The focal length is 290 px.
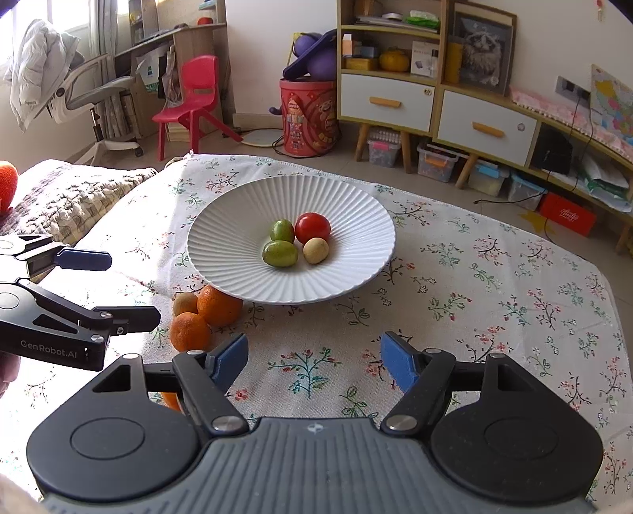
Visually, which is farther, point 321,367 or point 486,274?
point 486,274

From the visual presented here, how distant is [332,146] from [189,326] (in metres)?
1.227

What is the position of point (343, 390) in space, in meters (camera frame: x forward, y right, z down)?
(0.210, 0.023, 0.092)

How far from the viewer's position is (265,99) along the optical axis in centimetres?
143.8

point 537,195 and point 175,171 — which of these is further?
point 537,195

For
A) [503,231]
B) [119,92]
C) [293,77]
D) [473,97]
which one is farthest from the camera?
[119,92]

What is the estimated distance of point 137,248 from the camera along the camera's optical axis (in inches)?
12.82

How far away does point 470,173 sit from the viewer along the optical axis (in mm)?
1014

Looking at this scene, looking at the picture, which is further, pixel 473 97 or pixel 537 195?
pixel 537 195

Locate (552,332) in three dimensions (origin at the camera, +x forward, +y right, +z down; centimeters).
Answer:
(23.8, 26.0, 7.0)

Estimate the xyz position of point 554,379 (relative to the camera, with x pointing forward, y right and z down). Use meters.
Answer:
(0.199, 0.233, 0.108)

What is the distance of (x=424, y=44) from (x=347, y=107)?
1.366ft

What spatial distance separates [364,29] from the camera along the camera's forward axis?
2.561 feet

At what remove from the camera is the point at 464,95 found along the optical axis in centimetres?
78.6

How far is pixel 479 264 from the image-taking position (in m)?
0.313

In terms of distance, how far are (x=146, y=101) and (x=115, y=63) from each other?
0.414m

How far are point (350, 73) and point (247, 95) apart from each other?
80.3cm

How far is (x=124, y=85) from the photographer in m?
1.175

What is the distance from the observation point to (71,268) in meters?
0.185

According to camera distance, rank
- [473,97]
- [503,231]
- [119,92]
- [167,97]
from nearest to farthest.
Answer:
[503,231] < [473,97] < [167,97] < [119,92]

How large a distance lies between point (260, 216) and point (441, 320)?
0.755ft

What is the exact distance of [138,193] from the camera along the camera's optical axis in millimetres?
407

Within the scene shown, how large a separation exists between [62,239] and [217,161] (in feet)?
0.960
